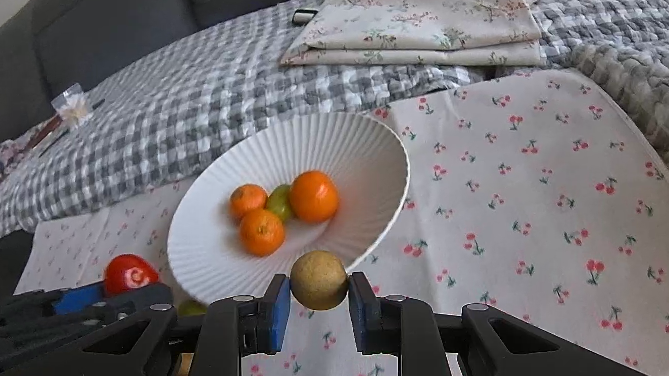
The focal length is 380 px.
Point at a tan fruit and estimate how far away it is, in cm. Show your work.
Pixel: (319, 285)
Opposite edges: (317, 250), (320, 310)
Size in the image = sqrt((320 - 317)**2 + (310 - 250)**2) = 60 px
True size ~ 2.2 cm
Depth = focal length * true size / size in the image = 380 * 2.2 / 60 = 13.9 cm
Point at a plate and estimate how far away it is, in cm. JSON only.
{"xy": [358, 151], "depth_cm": 33.0}
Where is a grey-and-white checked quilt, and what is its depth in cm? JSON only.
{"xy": [591, 21], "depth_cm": 33.2}
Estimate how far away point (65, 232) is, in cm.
48.3
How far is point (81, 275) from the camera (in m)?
0.398
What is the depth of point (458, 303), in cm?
22.5
